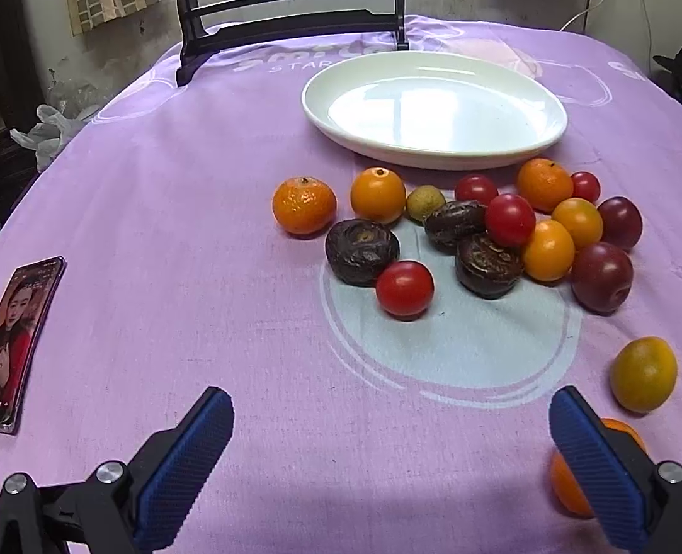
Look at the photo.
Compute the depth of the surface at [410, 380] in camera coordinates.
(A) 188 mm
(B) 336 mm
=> (A) 188 mm
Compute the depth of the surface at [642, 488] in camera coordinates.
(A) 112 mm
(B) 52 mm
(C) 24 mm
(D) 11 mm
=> (B) 52 mm
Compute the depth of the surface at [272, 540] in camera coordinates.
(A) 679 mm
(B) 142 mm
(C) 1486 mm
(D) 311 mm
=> (B) 142 mm
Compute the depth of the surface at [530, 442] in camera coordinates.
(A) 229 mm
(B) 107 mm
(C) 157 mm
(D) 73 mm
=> (C) 157 mm
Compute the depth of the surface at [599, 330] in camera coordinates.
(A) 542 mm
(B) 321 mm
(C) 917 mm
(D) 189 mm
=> (D) 189 mm
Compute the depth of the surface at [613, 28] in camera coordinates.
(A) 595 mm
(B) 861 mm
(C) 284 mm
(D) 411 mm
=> (B) 861 mm
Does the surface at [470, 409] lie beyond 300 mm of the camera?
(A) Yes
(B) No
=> (B) No
